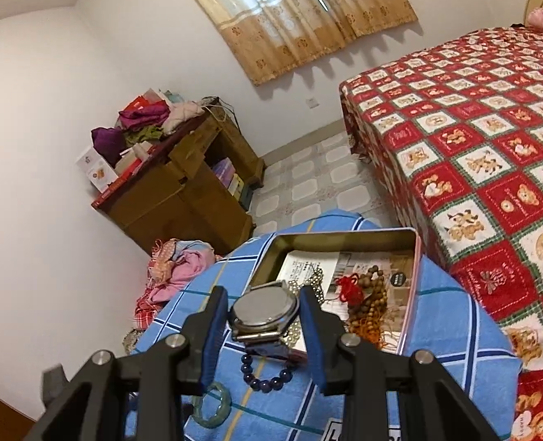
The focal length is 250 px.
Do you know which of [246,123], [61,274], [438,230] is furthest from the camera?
[246,123]

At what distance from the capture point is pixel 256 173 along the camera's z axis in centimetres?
200.0

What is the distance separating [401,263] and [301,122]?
195.9 centimetres

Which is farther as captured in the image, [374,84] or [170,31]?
[170,31]

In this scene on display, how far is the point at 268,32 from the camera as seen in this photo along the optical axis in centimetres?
148.7

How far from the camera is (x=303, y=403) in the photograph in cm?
20.8

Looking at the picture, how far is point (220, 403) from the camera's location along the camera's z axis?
0.823 ft

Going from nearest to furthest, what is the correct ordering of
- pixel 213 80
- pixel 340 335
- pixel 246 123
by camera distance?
pixel 340 335
pixel 213 80
pixel 246 123

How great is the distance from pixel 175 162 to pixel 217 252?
555 millimetres

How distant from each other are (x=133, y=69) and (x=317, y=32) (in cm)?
156.3

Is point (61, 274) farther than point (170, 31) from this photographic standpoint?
No

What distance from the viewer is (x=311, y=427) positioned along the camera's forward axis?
18.2 centimetres

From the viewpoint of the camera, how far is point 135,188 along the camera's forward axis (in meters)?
1.132

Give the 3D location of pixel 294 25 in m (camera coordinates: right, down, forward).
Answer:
(0.187, -1.425, 1.428)

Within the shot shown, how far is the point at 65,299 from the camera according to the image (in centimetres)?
86.0

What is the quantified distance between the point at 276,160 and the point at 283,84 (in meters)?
0.699

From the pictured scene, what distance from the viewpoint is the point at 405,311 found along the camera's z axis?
216 millimetres

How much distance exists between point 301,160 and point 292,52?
34.44 inches

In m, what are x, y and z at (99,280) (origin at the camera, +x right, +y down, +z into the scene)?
(-0.906, 0.310, 1.082)

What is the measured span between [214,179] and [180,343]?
1380 mm

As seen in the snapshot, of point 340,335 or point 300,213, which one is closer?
point 340,335

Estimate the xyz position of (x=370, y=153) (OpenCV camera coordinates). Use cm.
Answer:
(44.1, -29.5, 102.9)

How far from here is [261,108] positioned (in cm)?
195.1
